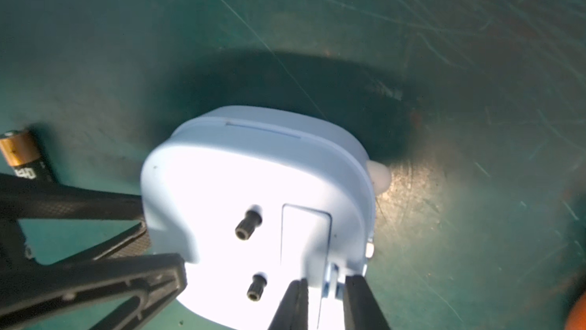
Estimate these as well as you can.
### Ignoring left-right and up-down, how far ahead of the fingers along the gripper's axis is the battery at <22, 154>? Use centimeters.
7.0

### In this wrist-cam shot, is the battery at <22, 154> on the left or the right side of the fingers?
left

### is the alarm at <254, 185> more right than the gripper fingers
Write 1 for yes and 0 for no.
0

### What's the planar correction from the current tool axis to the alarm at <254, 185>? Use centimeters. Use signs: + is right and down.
[-2.8, -3.6]

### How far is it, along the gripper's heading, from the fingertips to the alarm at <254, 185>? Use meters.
0.013

